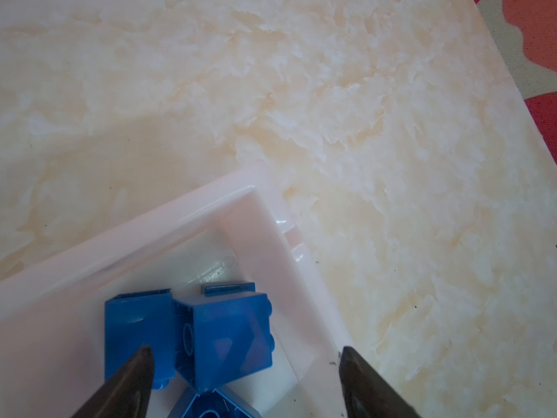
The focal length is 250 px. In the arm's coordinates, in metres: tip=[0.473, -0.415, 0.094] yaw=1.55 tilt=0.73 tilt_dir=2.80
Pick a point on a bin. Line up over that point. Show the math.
Bin: pixel (277, 238)
Where the gripper would land: (234, 348)
Error right in the picture ≈ 0.014 m
Error up in the picture ≈ 0.043 m
Picture right, in the arm's axes = (cos(yaw), sin(yaw)) = (cos(1.55), sin(1.55)) = (0.021, 1.000)
Picture up, in the arm's axes = (-sin(yaw), cos(yaw)) = (-1.000, 0.021)
Move = error right × picture right + error up × picture up = 0.014 × (0.021, 1.000) + 0.043 × (-1.000, 0.021) = (-0.043, 0.015) m
Goal = tip + move = (0.473, -0.415) + (-0.043, 0.015) = (0.430, -0.400) m
Length of the move = √((-0.043)² + 0.015²) = 0.046 m
Lined up before the move (within 0.02 m)? 0.046 ≥ 0.02, so no
